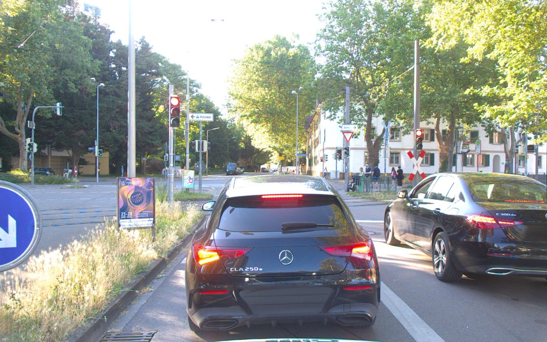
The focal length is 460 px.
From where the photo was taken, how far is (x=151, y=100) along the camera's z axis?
6224cm

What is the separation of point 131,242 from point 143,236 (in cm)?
125

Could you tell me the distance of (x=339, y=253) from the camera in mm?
3684

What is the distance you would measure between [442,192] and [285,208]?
13.2 feet

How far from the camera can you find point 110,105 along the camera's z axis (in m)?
54.3

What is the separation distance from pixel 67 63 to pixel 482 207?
44567 millimetres

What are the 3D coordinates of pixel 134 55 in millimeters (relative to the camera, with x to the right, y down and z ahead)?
(-2575, -1927, 8270)

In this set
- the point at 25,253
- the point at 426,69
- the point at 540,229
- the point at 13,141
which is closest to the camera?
the point at 25,253

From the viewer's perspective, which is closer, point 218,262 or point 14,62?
point 218,262

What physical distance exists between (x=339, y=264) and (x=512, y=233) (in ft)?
9.21

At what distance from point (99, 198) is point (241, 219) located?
66.0ft

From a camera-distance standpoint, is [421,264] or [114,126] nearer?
[421,264]

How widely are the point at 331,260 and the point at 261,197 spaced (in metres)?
0.81

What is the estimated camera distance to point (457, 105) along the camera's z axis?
35677mm

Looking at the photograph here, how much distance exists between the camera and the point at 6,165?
181 ft

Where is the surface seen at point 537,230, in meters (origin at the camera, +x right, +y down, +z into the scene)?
(2.82, 0.65, 5.02)

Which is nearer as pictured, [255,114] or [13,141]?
[13,141]

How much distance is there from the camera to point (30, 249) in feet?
11.6

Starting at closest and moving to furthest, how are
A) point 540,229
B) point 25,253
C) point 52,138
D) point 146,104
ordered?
point 25,253 → point 540,229 → point 52,138 → point 146,104

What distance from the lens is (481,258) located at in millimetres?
5435

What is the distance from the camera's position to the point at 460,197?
6245mm

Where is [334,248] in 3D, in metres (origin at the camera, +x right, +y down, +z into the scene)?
(0.44, 0.60, 3.62)

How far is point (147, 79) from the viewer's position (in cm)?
6171
